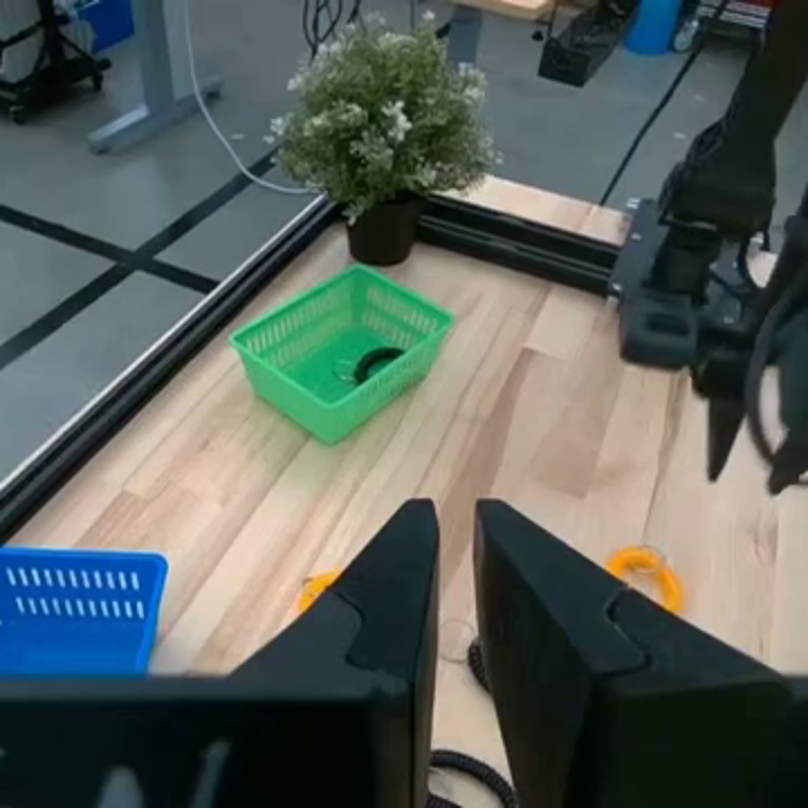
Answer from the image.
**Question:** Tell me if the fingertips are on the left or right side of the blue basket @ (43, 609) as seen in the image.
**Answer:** Right

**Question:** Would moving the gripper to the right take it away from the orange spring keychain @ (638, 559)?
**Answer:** No

